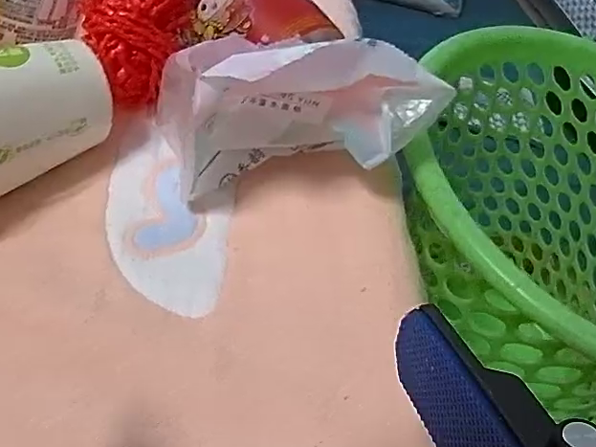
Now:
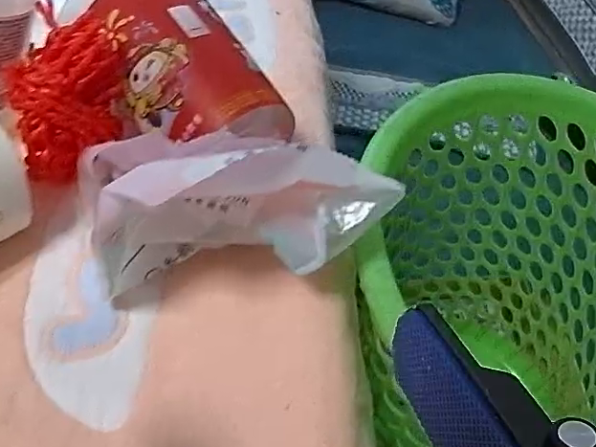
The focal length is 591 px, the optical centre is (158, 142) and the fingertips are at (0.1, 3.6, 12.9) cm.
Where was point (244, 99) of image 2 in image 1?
[304, 22]
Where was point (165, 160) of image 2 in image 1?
[254, 52]
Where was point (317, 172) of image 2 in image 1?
[384, 67]
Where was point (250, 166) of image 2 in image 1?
[327, 58]
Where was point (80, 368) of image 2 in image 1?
[165, 263]
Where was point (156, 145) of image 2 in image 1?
[240, 45]
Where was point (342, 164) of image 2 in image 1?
[404, 61]
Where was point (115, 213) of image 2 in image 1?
[207, 102]
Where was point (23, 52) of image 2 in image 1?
out of view
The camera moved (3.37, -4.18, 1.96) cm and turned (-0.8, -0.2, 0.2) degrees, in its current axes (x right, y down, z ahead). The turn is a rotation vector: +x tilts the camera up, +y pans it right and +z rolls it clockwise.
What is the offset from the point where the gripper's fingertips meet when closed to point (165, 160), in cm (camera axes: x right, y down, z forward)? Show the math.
Same point in image 1: (254, 52)
Lens distortion: small
With the camera's turn undone = (254, 52) rotated by (0.8, 0.2, -0.2) degrees = (256, 43)
Disparity in y = 43 − 160 = -117 px
Pixels from centre = 43 − 142 = -99 px
Depth = (focal length × move down − pixels from centre × move ahead) / disparity = (591 × (-4.18) − (-99) × 1.96) / (-117) = (-2470.38 − (-194.04)) / (-117) = -2276.34 / (-117) = 19.5 cm
Right of the camera = (x − centre x) × depth / focal length = (165 − 158) × 19.5 / 591 = 0.2 cm
Down from the camera = (y − centre y) × depth / focal length = (160 − 142) × 19.5 / 591 = 0.6 cm
Offset = (right, down, depth) − fingertips = (0.2, 0.6, 19.5) − (0.1, 3.6, 12.9) = (0.1, -3.0, 6.6) cm
Between the fingers? no
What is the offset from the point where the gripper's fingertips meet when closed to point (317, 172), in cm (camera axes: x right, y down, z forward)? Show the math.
Same point in image 1: (384, 67)
Lens distortion: large, but it mostly cancels out here
With the camera's turn undone = (384, 67) rotated by (0.8, 0.2, -0.2) degrees = (387, 58)
Disparity in y = 58 − 172 = -114 px
Pixels from centre = 58 − 142 = -84 px
Depth = (focal length × move down − pixels from centre × move ahead) / disparity = (591 × (-4.18) − (-84) × 1.96) / (-114) = (-2470.38 − (-164.64)) / (-114) = -2305.74 / (-114) = 20.2 cm
Right of the camera ≈ 5.6 cm
Down from the camera ≈ 1.0 cm
Offset = (right, down, depth) − fingertips = (5.6, 1.0, 20.2) − (0.1, 3.6, 12.9) = (5.5, -2.6, 7.3) cm
Between the fingers? no
